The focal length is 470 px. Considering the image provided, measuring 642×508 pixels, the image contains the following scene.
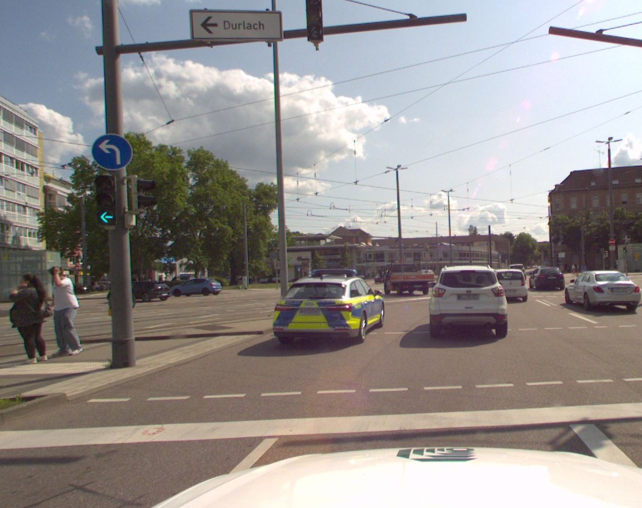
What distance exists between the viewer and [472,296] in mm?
9731

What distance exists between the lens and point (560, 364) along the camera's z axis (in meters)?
6.86

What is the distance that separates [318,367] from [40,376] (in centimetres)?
437

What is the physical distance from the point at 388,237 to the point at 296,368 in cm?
5006

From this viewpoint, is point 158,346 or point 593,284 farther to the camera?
point 593,284

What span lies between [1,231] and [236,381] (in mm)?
67120

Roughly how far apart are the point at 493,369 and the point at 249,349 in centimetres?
512

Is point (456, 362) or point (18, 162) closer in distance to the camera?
point (456, 362)

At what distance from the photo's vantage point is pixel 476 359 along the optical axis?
771cm

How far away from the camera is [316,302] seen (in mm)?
9507

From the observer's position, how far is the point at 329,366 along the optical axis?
7828 mm

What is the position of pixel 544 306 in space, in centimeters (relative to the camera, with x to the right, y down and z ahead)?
(894, 206, 1734)

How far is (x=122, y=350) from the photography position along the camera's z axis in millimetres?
11024

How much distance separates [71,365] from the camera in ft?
30.9

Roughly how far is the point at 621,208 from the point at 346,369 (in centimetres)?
8056

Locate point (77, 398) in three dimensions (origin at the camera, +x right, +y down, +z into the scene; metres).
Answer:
(-2.89, 1.78, 6.68)

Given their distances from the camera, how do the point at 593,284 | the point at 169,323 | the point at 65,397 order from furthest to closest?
1. the point at 169,323
2. the point at 593,284
3. the point at 65,397

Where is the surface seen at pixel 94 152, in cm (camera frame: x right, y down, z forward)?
(-353, -162, 886)

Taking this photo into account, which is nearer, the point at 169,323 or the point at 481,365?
the point at 481,365

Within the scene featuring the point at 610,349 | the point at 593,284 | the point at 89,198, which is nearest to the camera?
the point at 610,349

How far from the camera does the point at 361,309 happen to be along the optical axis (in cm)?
1021

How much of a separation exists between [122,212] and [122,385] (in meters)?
60.4

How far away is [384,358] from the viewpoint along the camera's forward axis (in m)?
8.26
